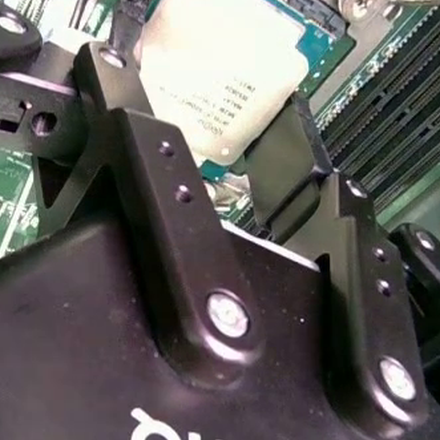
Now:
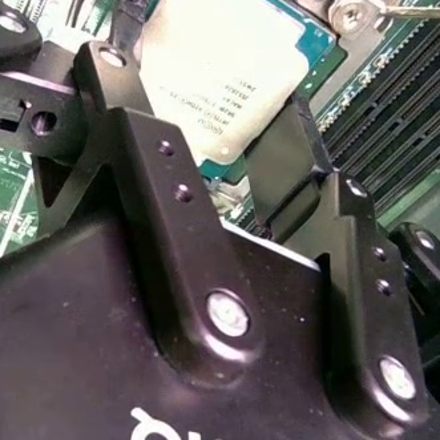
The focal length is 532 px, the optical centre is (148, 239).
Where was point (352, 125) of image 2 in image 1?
[360, 115]
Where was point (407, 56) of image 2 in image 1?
[415, 45]
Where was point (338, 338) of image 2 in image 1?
on the gripper
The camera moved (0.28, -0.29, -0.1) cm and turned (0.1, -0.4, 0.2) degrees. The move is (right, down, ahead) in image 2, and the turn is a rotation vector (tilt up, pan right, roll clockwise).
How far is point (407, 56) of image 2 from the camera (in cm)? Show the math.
Same point in image 1: (415, 45)
Lens distortion: too large to triangulate
Depth: about 14.3 cm
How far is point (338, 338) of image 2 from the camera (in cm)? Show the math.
Same point in image 1: it moves with the camera, so can't triangulate
Depth: about 7.5 cm
